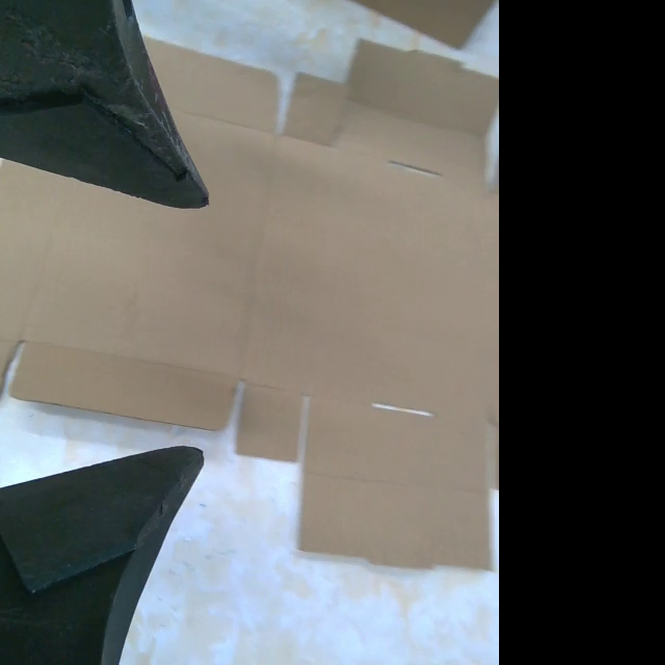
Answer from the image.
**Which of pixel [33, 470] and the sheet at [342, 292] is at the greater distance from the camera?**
The sheet at [342, 292]

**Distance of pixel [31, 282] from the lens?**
33.4cm

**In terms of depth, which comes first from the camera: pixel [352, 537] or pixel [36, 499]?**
Pixel [36, 499]

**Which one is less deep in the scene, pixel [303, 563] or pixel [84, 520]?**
Pixel [84, 520]

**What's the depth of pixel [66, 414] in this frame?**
31.7cm

